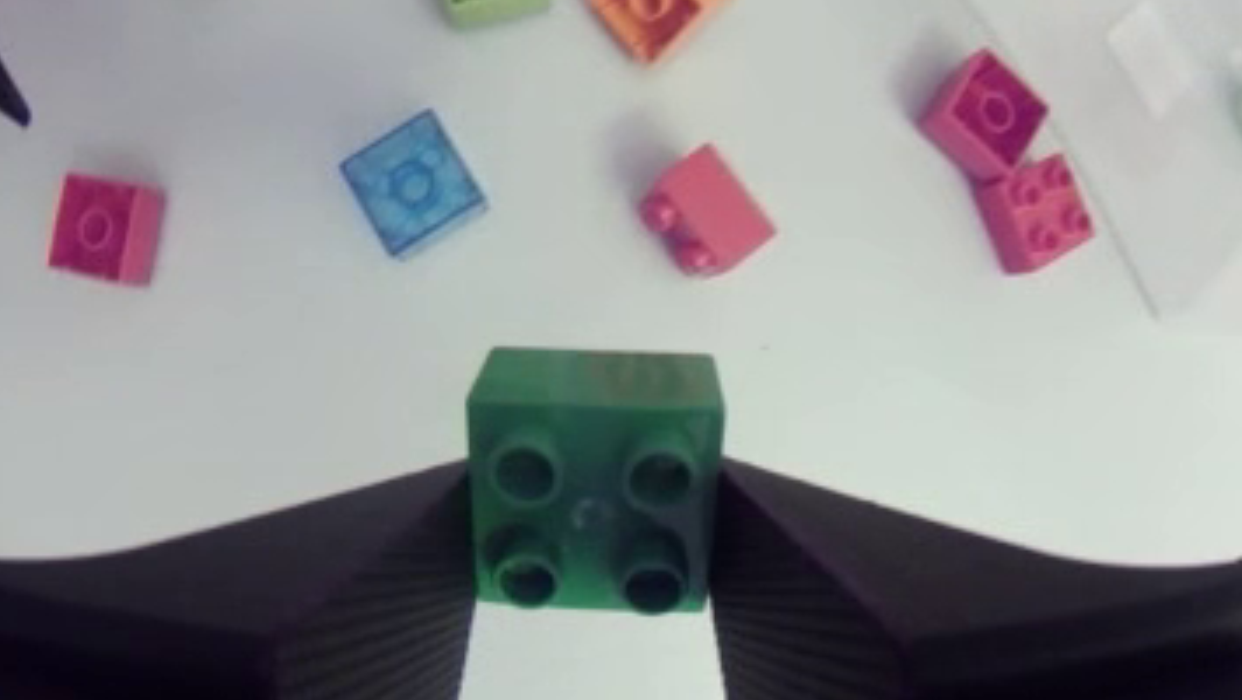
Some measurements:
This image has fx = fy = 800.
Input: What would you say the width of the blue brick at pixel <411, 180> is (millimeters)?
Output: about 31 millimeters
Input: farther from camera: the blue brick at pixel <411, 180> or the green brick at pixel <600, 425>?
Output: the blue brick
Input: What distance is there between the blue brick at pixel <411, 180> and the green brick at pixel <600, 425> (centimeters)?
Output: about 14.8 centimeters
